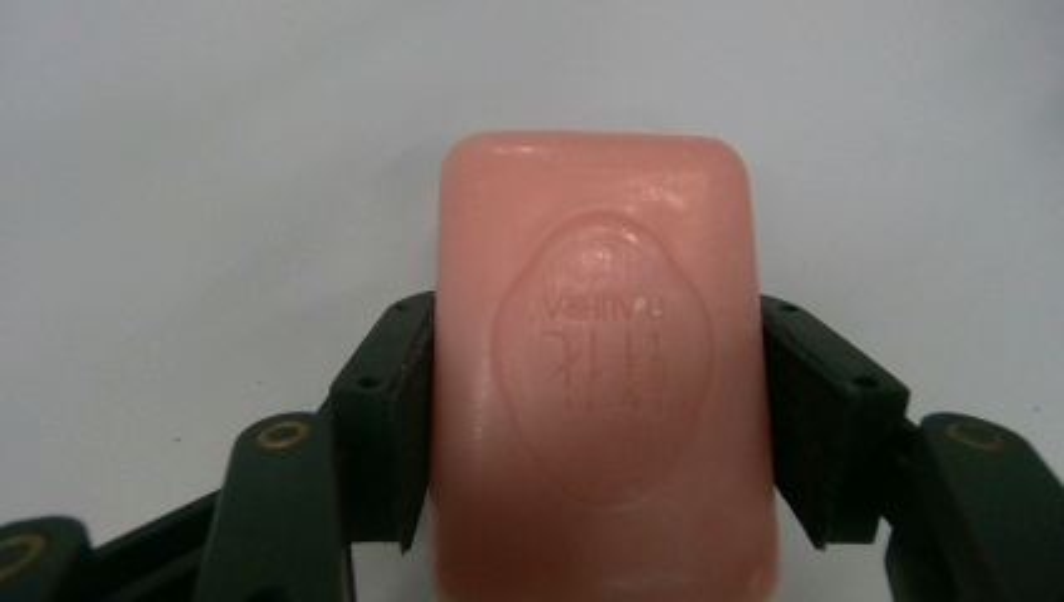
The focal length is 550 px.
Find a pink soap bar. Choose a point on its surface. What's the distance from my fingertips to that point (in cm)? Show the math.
Where the fingertips would meet: pixel (578, 337), depth: about 11.4 cm
Pink soap bar: pixel (601, 482), depth: about 7.6 cm
Forward = object depth - fingertip depth = 7.6 - 11.4 = -3.8 cm
Right of the fingertips: about 0.0 cm
Down from the fingertips: about 1.8 cm
Straight-line distance = sqrt(forward^2 + right^2 + down^2) = sqrt((-3.8)^2 + 0.0^2 + 1.8^2) = 4.2 cm
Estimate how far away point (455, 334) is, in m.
0.08
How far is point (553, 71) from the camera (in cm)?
12.1
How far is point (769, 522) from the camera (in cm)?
7.8
